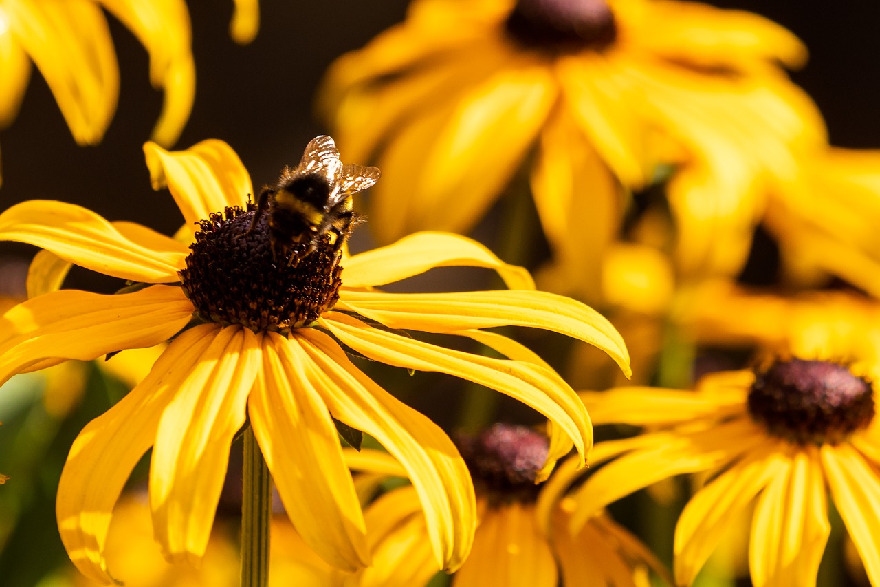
depth from camera for the flower disc florets at pixel (257, 275)
A. 16.8 centimeters
B. 129.5 centimeters
C. 33.2 centimeters
D. 65.5 centimeters
=> A. 16.8 centimeters
How far away from the viewer does the bee at pixel (311, 200) sit?
A. 17.3 centimeters
B. 10.9 centimeters
C. 27.5 centimeters
=> A. 17.3 centimeters
What's the depth to the yellow petal at pixel (490, 314)?
A. 31.0 centimeters
B. 17.0 centimeters
=> B. 17.0 centimeters
Estimate the camera's range to the spot at (270, 420).
A. 32.9 centimeters
B. 15.3 centimeters
=> B. 15.3 centimeters
please estimate depth for the spot at (177, 62)
A. 19.8 centimeters
B. 40.9 centimeters
=> A. 19.8 centimeters
How far does the spot at (496, 471) lie from the point of view of this shot?
A. 32.7 centimeters
B. 19.5 centimeters
C. 11.7 centimeters
D. 54.7 centimeters
=> B. 19.5 centimeters
Depth to the spot at (69, 503), please.
A. 9.3 centimeters
B. 14.6 centimeters
=> B. 14.6 centimeters
